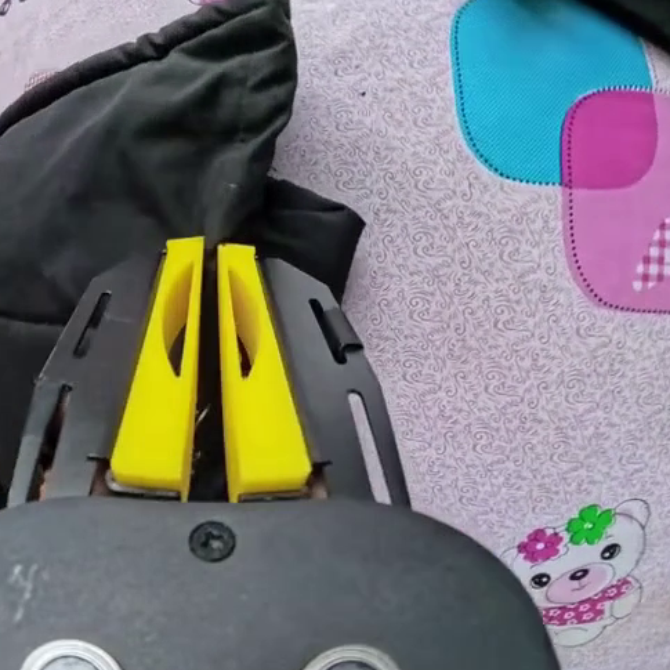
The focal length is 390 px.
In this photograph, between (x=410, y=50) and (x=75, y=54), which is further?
(x=75, y=54)

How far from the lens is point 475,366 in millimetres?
414

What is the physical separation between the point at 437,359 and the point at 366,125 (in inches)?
10.37

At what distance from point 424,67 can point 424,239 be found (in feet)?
0.619

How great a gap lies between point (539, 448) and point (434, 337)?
17.3 cm

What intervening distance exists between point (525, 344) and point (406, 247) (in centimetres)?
16.0

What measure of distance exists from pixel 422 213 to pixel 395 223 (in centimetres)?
3.0

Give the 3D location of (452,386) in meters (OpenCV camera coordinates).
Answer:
(0.127, 0.057, 0.425)

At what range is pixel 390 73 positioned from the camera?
1.223ft

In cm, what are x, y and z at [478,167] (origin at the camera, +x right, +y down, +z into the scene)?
(15.5, -15.9, 37.2)

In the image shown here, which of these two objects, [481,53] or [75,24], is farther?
[75,24]

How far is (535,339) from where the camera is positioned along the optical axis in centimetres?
39.0

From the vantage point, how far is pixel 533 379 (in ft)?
1.304

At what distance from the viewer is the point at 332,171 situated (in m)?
0.415

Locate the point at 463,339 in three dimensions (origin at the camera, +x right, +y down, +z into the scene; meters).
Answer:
(0.135, 0.008, 0.413)

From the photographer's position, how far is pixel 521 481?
41.9cm

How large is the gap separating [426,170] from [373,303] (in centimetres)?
15.0

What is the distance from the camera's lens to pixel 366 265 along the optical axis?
42.5 centimetres

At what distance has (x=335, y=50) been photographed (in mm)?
381

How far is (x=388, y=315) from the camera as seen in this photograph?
0.429 meters
